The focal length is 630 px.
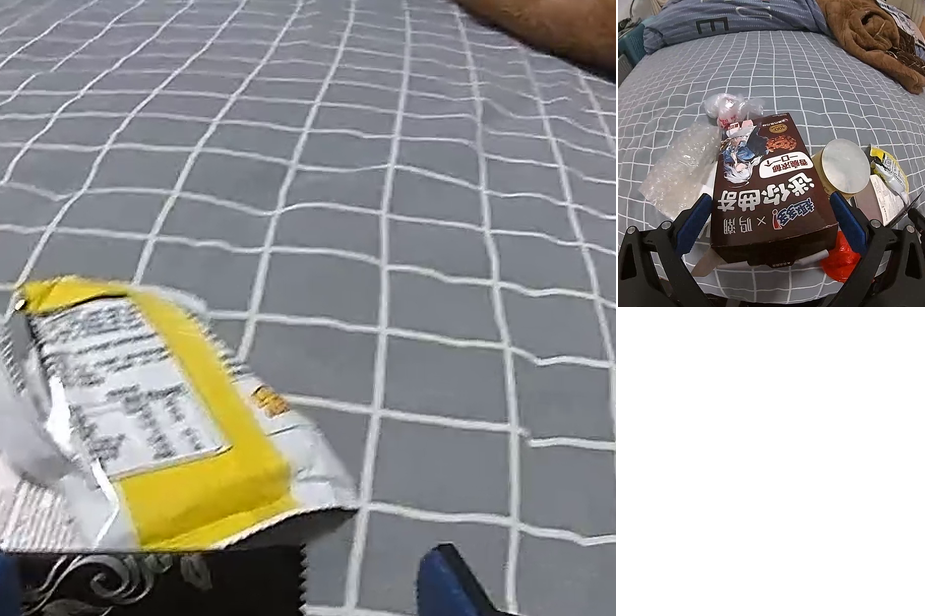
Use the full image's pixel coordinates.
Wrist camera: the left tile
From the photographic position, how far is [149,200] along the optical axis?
0.938 feet

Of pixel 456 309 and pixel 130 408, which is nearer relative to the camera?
pixel 130 408

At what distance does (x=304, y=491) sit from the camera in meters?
0.162

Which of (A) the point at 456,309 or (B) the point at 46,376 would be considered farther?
(A) the point at 456,309

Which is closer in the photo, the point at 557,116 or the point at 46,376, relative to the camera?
the point at 46,376

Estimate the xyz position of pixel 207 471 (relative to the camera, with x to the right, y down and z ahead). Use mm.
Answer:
(-24, 40, 147)

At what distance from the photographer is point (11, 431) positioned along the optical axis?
5.36 inches

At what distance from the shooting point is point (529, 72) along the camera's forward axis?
459 millimetres

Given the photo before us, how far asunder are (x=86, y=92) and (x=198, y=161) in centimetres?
12.5

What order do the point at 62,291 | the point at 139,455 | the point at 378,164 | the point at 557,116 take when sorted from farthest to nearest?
1. the point at 557,116
2. the point at 378,164
3. the point at 62,291
4. the point at 139,455

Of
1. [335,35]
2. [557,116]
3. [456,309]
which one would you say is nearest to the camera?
[456,309]

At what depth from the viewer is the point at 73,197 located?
11.26 inches

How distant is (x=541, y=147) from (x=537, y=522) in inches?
9.83

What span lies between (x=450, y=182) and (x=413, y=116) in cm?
7.5

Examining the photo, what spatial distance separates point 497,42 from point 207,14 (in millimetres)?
253

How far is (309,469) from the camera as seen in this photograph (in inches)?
6.66

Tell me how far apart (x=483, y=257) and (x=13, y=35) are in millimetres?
443

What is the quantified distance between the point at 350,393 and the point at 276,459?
60 millimetres

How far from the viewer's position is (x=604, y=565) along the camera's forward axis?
17.6 centimetres

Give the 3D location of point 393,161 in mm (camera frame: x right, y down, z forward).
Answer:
(46, -77, 323)

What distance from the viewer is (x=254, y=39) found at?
458 mm

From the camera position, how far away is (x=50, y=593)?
11.2 centimetres

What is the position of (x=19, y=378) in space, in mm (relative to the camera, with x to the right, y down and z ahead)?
(-70, 16, 141)
